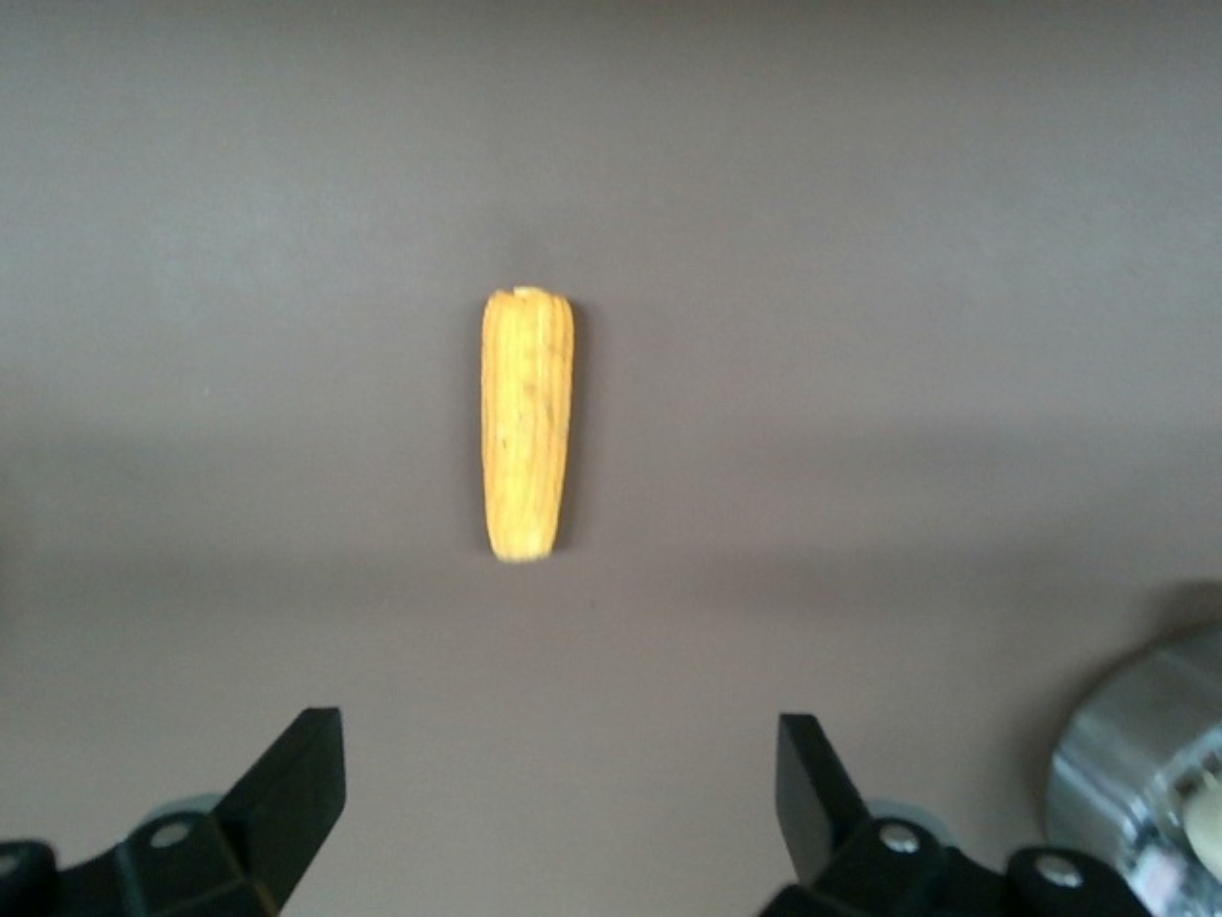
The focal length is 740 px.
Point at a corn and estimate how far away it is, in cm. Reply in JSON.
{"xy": [527, 323], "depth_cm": 40.2}
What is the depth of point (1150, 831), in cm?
49.6
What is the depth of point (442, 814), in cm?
50.7
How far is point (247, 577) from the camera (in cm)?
47.8
